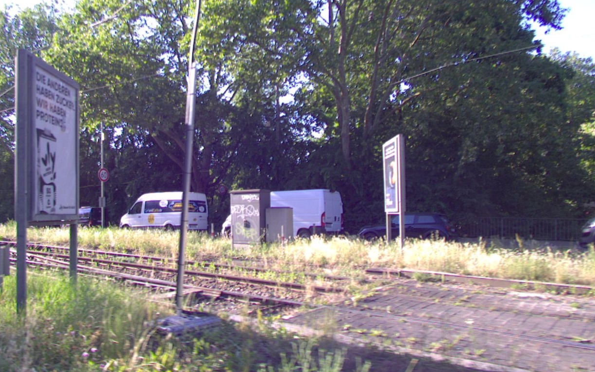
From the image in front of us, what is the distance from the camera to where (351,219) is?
27.7 metres

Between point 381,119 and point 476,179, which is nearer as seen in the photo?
point 476,179

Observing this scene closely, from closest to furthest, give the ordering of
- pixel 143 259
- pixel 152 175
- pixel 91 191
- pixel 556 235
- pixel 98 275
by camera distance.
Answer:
pixel 98 275 → pixel 143 259 → pixel 556 235 → pixel 152 175 → pixel 91 191

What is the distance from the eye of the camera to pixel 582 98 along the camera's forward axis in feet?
216

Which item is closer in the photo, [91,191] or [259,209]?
[259,209]

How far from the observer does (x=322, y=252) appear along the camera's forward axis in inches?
507

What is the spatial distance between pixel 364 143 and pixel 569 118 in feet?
31.3

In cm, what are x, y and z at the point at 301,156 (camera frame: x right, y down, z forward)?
(21, -177, 3006)

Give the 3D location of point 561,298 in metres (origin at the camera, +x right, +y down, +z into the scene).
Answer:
(4.48, 1.90, 9.08)

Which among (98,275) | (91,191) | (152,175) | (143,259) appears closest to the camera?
(98,275)

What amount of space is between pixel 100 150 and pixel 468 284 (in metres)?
36.1

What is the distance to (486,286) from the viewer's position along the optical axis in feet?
33.2

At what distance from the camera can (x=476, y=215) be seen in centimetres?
2494

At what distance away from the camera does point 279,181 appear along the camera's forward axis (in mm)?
30894

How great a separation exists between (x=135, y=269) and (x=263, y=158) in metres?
18.2

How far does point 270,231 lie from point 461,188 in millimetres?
13415

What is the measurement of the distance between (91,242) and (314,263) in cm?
1015

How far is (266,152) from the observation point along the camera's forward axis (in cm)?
3005

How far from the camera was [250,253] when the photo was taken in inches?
573

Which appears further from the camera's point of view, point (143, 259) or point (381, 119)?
point (381, 119)

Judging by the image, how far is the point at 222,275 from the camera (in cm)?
1194

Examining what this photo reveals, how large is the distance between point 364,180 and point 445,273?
54.5ft

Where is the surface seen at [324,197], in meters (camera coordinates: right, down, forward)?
(1.12, 0.51, 21.54)
